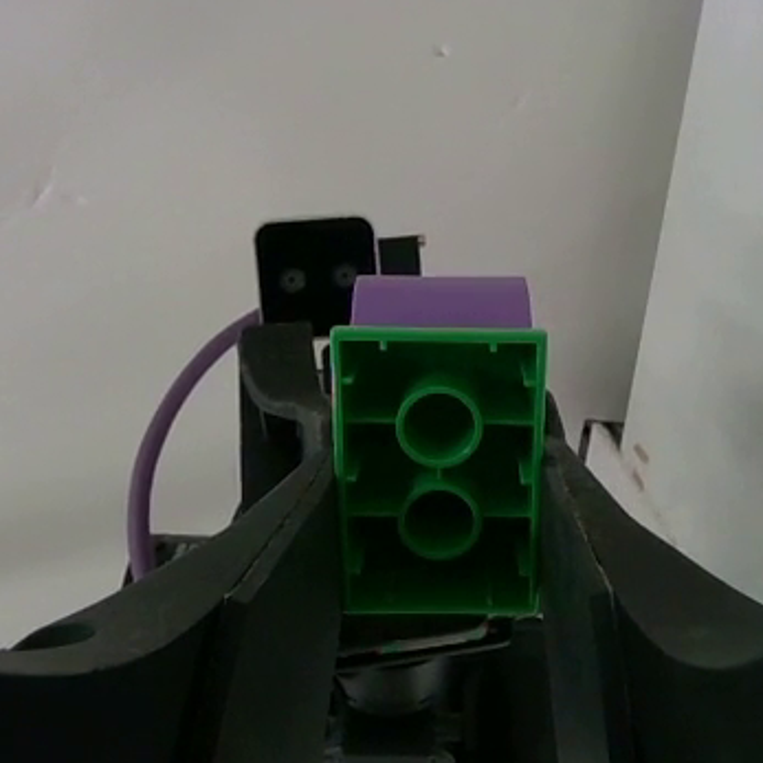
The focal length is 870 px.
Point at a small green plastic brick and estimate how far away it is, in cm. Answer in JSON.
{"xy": [438, 407], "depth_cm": 13.6}
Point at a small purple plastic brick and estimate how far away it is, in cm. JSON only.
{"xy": [385, 297], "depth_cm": 15.1}
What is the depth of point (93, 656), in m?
0.063
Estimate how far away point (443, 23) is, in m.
0.619
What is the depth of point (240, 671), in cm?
7.7
